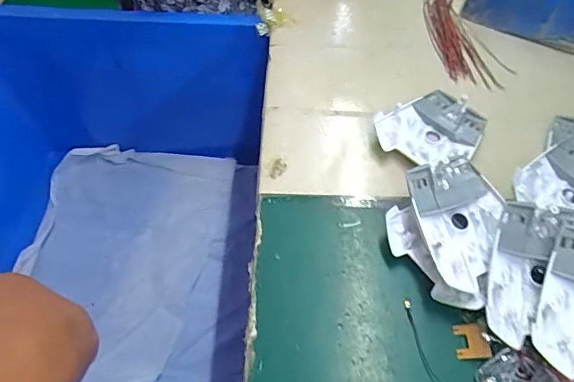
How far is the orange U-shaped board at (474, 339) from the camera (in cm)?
35.4
